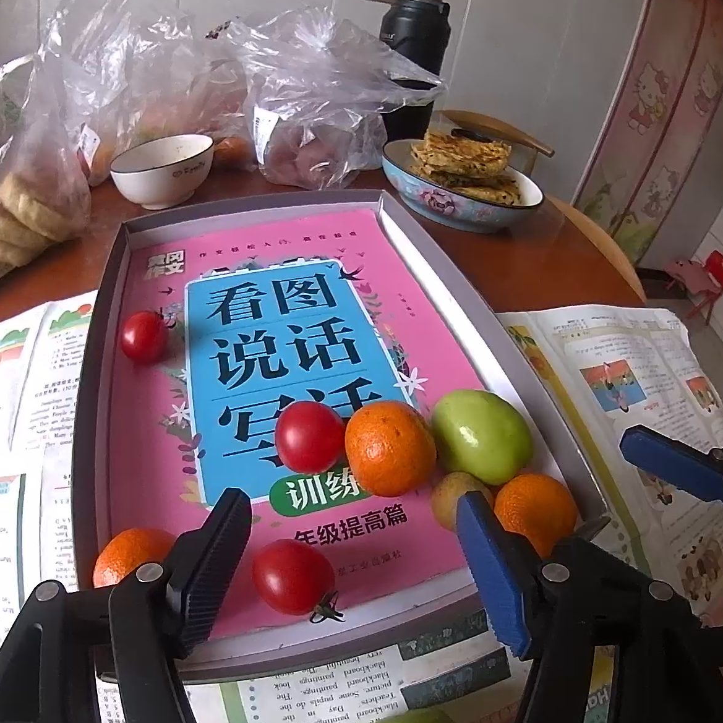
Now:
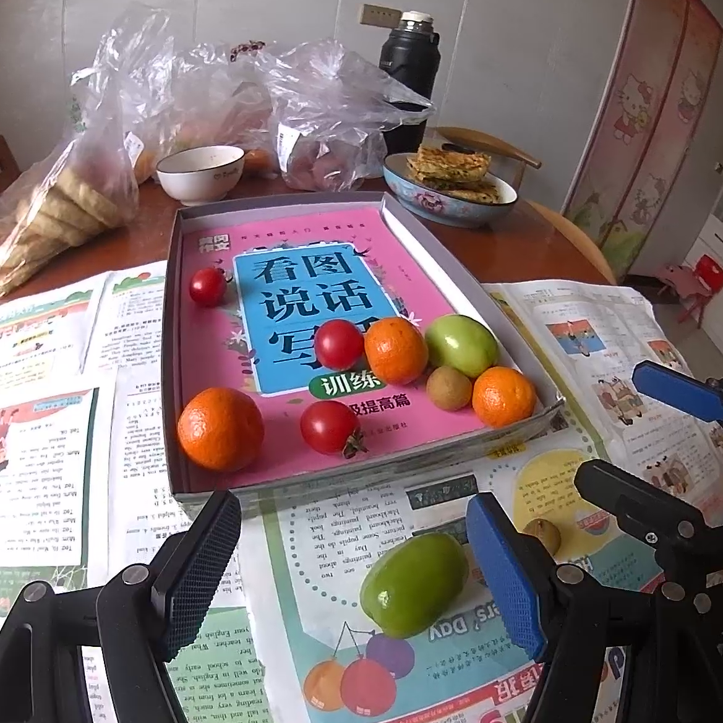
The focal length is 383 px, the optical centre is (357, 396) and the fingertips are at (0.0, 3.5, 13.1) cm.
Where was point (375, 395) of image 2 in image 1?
[359, 509]
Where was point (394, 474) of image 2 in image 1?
[378, 645]
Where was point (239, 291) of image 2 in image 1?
[186, 338]
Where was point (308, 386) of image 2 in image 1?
[269, 496]
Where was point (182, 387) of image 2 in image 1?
[110, 491]
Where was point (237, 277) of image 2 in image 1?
[186, 315]
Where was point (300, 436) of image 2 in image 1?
[252, 584]
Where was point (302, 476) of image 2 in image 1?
[255, 657]
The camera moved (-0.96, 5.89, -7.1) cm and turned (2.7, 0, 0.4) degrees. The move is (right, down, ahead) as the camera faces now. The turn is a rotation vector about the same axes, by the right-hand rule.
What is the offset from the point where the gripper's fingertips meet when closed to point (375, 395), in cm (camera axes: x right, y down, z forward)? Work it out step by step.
Match in image 1: (359, 509)
Lens distortion: small
With the camera's turn undone = (359, 509) rotated by (-2.7, 0, -0.4) degrees = (360, 529)
Disparity in y = 529 - 395 = 134 px
Pixels from centre = 529 - 396 = 133 px
Depth = (focal length * move down - pixels from centre * move ahead) / disparity = (383 * 5.89 - 133 * (-7.1)) / 134 = (2255.87 - (-944.3)) / 134 = 3200.17 / 134 = 23.9 cm
Right of the camera = (x - centre x) * depth / focal length = (375 - 357) * 23.9 / 383 = 1.1 cm
Down from the camera = (y - centre y) * depth / focal length = (395 - 396) * 23.9 / 383 = -0.1 cm
Offset = (right, down, depth) - fingertips = (1.1, -0.1, 23.9) - (0.0, 3.5, 13.1) = (1.1, -3.6, 10.8) cm
Would closing now pinch that exact spot? no
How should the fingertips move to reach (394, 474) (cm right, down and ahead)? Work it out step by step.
Match in image 1: (378, 645)
Lens distortion: too large to triangulate
Estimated depth ≈ 19.4 cm
Right of the camera = (x - centre x) * depth / focal length = (394 - 357) * 19.4 / 383 = 1.9 cm
Down from the camera = (y - centre y) * depth / focal length = (474 - 396) * 19.4 / 383 = 4.0 cm
Offset = (right, down, depth) - fingertips = (1.9, 4.0, 19.4) - (0.0, 3.5, 13.1) = (1.9, 0.5, 6.3) cm
Would closing now pinch that exact spot? no
